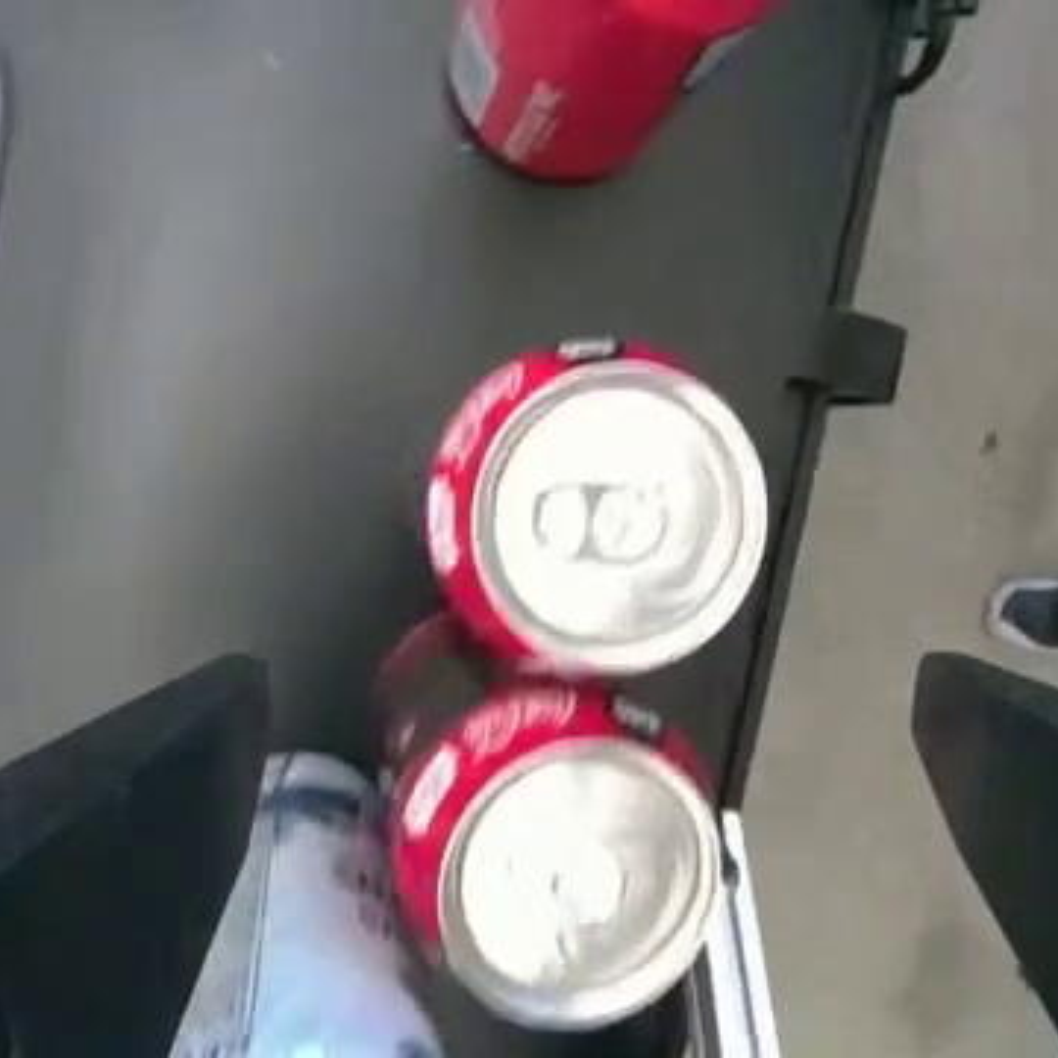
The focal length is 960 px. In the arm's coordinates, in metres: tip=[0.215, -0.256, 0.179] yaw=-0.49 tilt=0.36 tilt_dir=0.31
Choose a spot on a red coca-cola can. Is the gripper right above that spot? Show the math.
Red coca-cola can: pixel (598, 501)
Spot straight below the gripper: (485, 612)
Offset right in the picture ≈ 0.019 m
Offset up in the picture ≈ 0.020 m
Picture right, in the arm's axes = (cos(yaw), sin(yaw)) = (cos(-0.49), sin(-0.49)) = (0.882, -0.471)
Picture up, in the arm's axes = (-sin(yaw), cos(yaw)) = (0.471, 0.882)
Move = offset right · picture right + offset up · picture up = 0.019 · (0.882, -0.471) + 0.020 · (0.471, 0.882) = (0.026, 0.009) m
Target = tip + move = (0.215, -0.256) + (0.026, 0.009) = (0.241, -0.247) m
Length of the move = √(0.026² + 0.009²) = 0.028 m
Lined up (within 0.02 m)? 0.028 ≥ 0.02, so no
